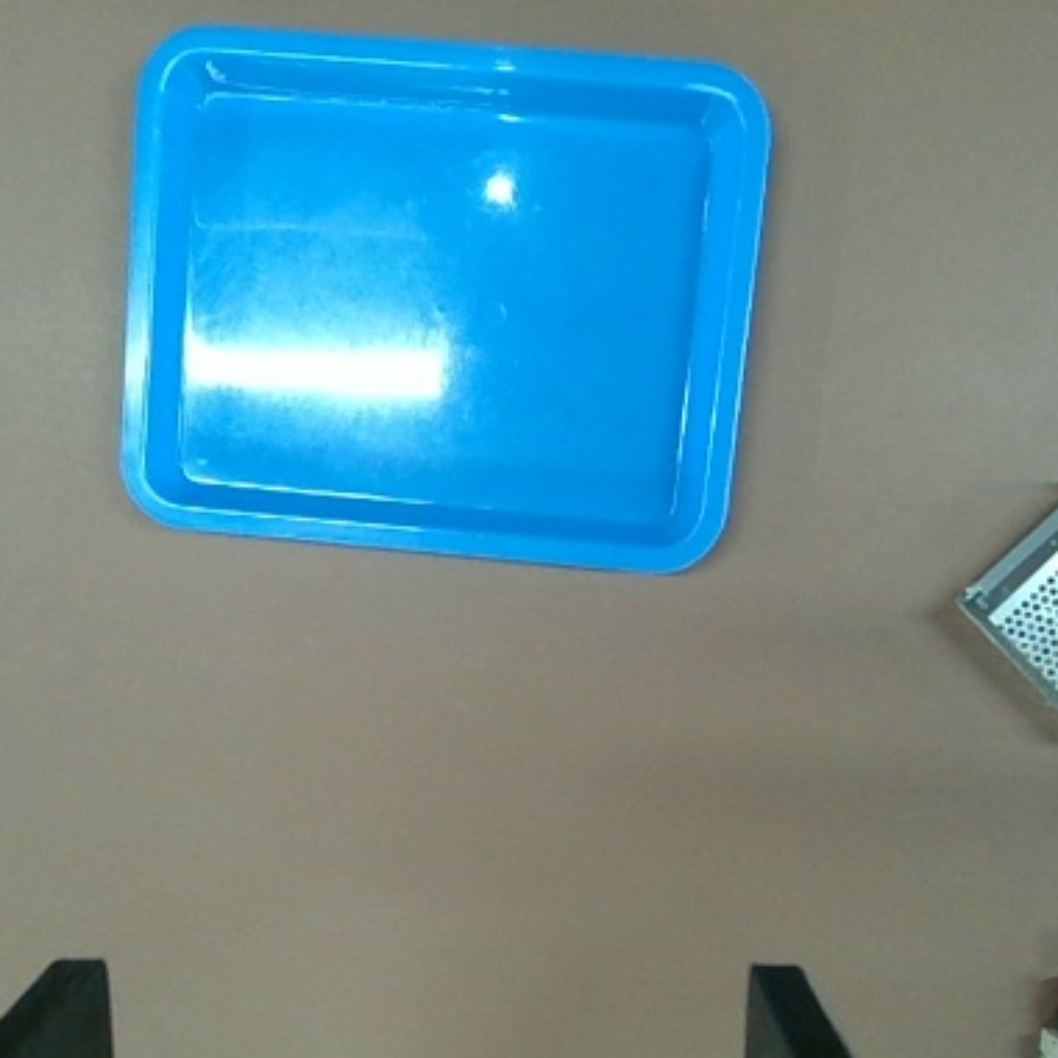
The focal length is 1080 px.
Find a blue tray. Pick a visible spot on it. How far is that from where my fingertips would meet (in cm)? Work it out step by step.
Where the fingertips would meet: pixel (428, 1024), depth ≈ 16.4 cm
Blue tray: pixel (441, 282), depth ≈ 59.9 cm
Ahead = object depth - fingertip depth = 59.9 - 16.4 = 43.5 cm
Right of the fingertips ≈ -2.0 cm
Down from the fingertips ≈ -24.8 cm
Straight-line distance = √(ahead² + right² + down²) = √(43.5² + (-2.0)² + (-24.8)²) = 50.1 cm
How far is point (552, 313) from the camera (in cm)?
59.9
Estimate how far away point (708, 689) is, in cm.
62.4
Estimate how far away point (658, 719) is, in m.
0.628
